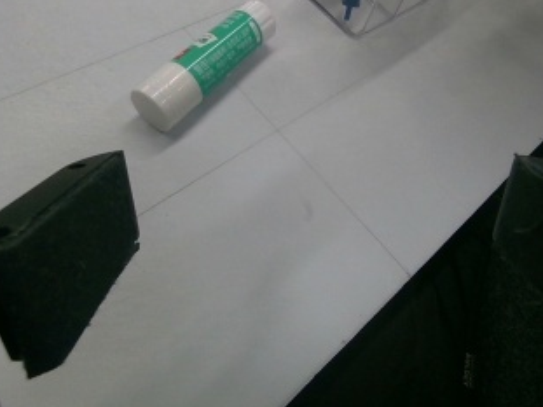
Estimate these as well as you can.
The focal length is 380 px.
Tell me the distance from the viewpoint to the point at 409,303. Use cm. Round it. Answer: ~26 centimeters.
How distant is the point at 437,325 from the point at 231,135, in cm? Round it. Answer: ~19 centimeters.
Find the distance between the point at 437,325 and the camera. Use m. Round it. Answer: ~0.25 meters.
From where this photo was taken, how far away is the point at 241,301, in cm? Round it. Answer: ~17 centimeters.
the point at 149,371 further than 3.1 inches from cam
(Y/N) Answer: Y.
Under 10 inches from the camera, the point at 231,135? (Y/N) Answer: Y.
